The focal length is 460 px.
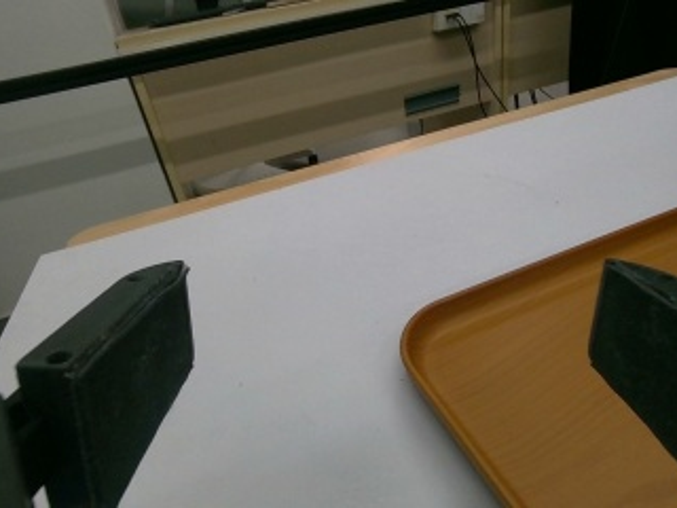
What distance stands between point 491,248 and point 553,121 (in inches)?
9.85

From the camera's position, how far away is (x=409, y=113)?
59.34 inches

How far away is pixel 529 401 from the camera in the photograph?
0.578ft

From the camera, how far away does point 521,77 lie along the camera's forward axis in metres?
1.566

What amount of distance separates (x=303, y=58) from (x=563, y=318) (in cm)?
126.6

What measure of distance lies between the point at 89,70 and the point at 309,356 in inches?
36.42

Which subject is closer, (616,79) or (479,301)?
(479,301)

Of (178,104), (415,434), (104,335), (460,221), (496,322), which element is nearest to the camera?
(104,335)

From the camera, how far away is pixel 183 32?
3.934 feet

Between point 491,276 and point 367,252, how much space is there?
80mm

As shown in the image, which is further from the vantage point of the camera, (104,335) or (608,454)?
(608,454)

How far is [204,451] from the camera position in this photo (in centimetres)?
18.3

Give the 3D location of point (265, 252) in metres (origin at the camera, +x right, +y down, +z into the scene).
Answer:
(-0.050, -0.001, 0.318)

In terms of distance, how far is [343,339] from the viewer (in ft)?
0.747

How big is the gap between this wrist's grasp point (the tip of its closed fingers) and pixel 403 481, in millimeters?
86

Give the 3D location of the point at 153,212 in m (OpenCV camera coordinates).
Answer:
(-0.186, -0.041, 0.462)

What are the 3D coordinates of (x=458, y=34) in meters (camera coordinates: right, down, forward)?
(0.375, -0.687, 1.432)

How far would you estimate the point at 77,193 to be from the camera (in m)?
1.250

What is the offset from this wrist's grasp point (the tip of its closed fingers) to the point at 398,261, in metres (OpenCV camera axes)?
(0.027, -0.003, 0.168)

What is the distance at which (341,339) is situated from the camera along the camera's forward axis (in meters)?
0.228

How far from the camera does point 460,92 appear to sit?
1529 mm

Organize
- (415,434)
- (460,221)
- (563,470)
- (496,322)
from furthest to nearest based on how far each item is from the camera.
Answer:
(460,221)
(496,322)
(415,434)
(563,470)

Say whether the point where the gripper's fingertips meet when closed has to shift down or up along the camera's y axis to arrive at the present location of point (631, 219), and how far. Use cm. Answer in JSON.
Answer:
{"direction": "up", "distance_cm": 2.9}

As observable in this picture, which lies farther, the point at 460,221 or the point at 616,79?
the point at 616,79

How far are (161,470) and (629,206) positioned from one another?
30.2 cm

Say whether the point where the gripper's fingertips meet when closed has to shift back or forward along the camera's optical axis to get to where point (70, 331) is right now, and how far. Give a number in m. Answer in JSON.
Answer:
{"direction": "back", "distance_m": 0.047}

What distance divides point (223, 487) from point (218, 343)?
0.085 m
